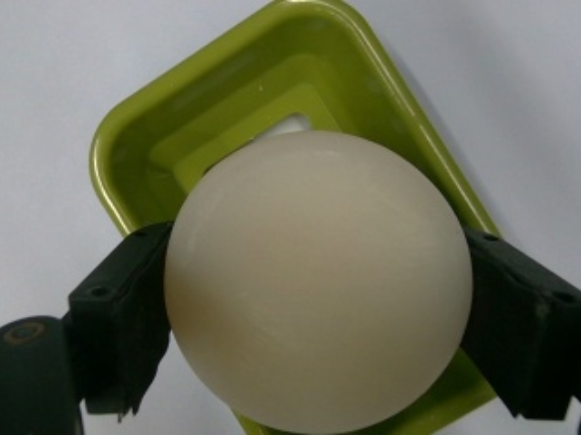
In this image, the depth of the spot at <320, 95> is roughly 135mm.
The depth of the spot at <164, 276> is 81mm.
Seen from the camera, the lime-green tray located at <158, 136> lies further off than the cream-white ball located at <318, 280> by about 52mm.
From the look of it, the spot at <561, 33> is 142mm from the camera.
